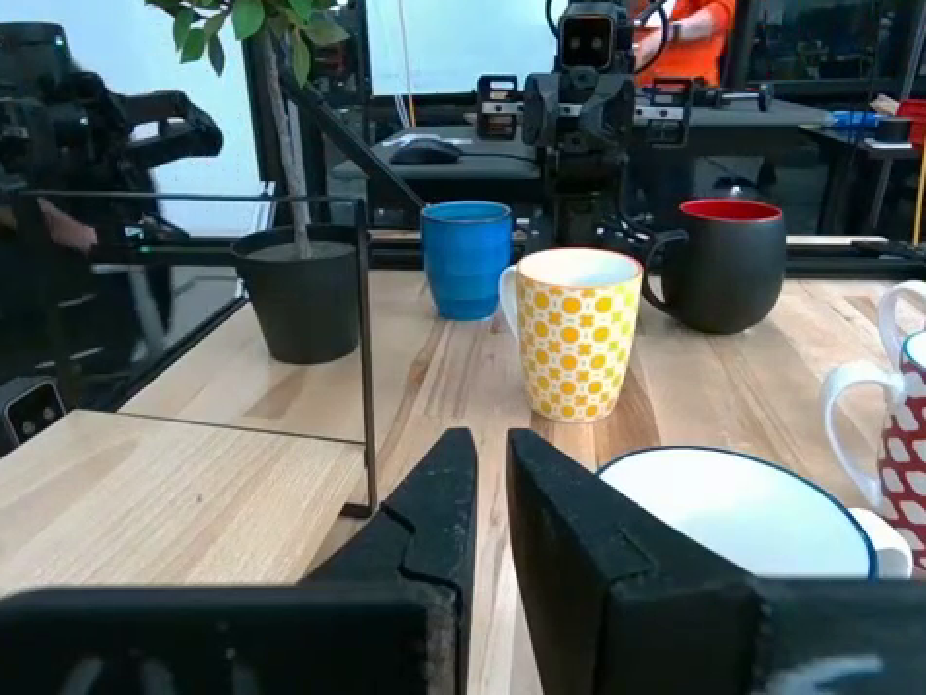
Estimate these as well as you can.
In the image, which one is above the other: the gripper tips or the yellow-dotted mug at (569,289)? the yellow-dotted mug at (569,289)
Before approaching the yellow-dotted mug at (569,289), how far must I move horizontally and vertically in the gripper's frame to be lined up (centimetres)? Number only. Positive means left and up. -7, -5
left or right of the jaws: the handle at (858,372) right
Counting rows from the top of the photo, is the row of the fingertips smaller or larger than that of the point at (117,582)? smaller
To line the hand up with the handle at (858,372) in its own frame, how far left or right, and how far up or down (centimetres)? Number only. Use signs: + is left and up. -20, -7
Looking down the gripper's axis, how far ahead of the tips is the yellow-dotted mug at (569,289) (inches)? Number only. 11
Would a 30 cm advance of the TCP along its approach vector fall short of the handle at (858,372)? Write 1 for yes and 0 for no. 0
